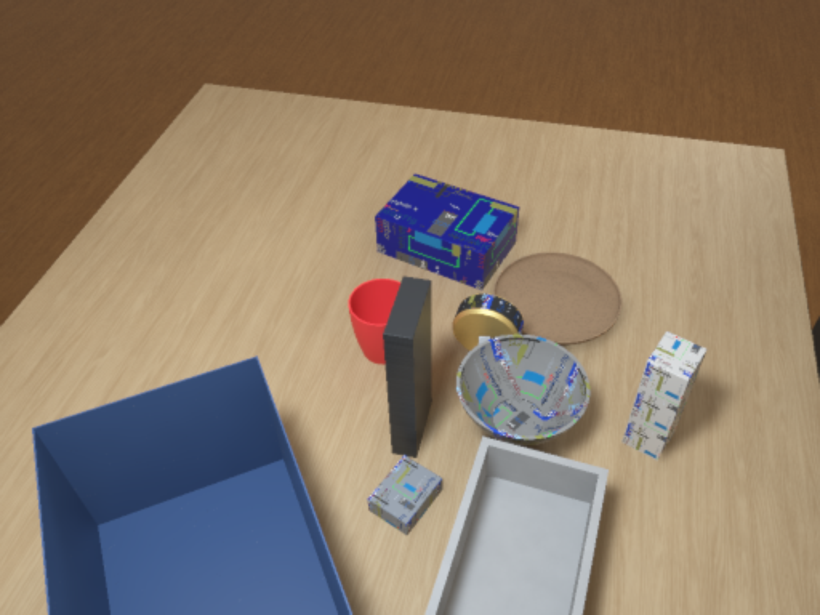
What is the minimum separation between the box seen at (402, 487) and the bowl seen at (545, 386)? 0.067 metres
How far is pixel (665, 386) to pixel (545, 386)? 0.161 metres
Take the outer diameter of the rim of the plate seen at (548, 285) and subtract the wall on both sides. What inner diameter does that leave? 0.166 metres
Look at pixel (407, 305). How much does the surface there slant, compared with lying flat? 0°
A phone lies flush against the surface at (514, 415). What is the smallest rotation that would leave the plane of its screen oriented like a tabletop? 0°
